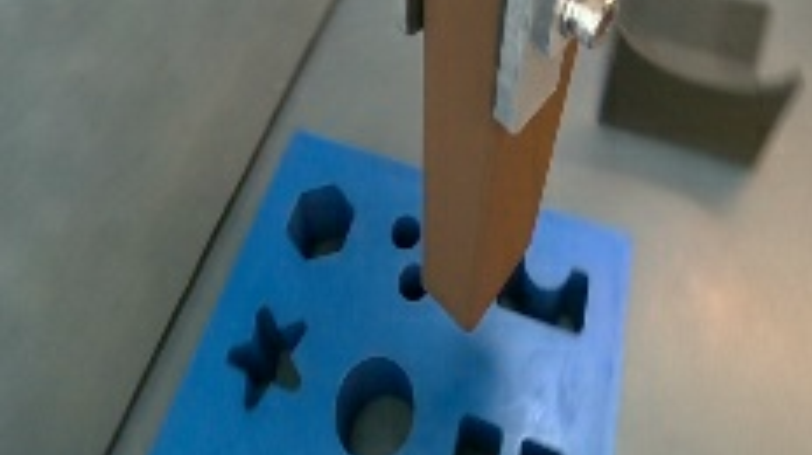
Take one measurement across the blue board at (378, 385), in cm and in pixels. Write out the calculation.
Real size ≈ 23.3 cm
Edge pixels: (191, 367), (616, 408)
Size in the image = √((616 - 191)² + (408 - 367)²) = 427 px
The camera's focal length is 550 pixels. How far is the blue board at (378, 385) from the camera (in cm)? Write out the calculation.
Distance = focal length · real size / size in the image = 550 · 23.3 / 427 = 30.0 cm
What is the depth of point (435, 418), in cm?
28.9
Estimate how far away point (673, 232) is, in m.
0.39
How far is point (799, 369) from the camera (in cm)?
34.3
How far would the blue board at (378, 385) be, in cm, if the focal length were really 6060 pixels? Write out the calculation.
Distance = focal length · real size / size in the image = 6060 · 23.3 / 427 = 330.7 cm
